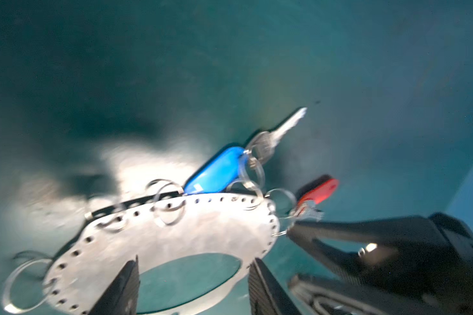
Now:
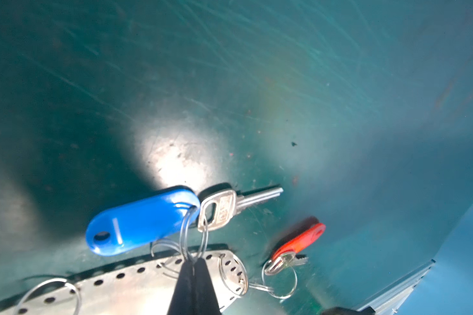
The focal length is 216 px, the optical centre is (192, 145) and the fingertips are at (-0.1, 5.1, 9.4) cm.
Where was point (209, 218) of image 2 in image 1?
[256, 156]
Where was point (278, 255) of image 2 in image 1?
[302, 202]
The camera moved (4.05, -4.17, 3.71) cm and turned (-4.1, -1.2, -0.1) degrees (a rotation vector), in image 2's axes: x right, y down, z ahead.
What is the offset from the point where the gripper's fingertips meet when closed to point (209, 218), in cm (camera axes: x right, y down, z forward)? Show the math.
In image 1: (256, 156)
Lens distortion: small
Without the rotation = (256, 156) rotated by (4.1, 1.2, 0.1) degrees = (261, 141)
Shift in y = 141 - 218 = -77 px
Pixels from centre = 141 - 145 = -4 px
Depth = (focal length * move down - pixels from centre * move ahead) / shift = (216 * (-4.17) - (-4) * 3.71) / (-77) = (-900.72 - (-14.84)) / (-77) = -885.88 / (-77) = 11.5 cm
Right of the camera ≈ 0.9 cm
Down from the camera ≈ 3.6 cm
From the fingertips = (right, down, depth) - fingertips = (0.9, 3.6, 11.5) - (-0.1, 5.1, 9.4) = (1.0, -1.5, 2.1) cm
Between the fingers? no
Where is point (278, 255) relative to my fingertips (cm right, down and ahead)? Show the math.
In image 1: (302, 202)
Lens distortion: small
Without the rotation = (302, 202) rotated by (4.1, 1.2, 0.1) degrees = (306, 186)
Shift in y = 186 - 255 = -69 px
Pixels from centre = 186 - 145 = 41 px
Depth = (focal length * move down - pixels from centre * move ahead) / shift = (216 * (-4.17) - 41 * 3.71) / (-69) = (-900.72 - 152.11) / (-69) = -1052.83 / (-69) = 15.3 cm
Right of the camera ≈ 6.1 cm
Down from the camera ≈ 7.1 cm
From the fingertips = (right, down, depth) - fingertips = (6.1, 7.1, 15.3) - (-0.1, 5.1, 9.4) = (6.2, 2.0, 5.9) cm
Between the fingers? no
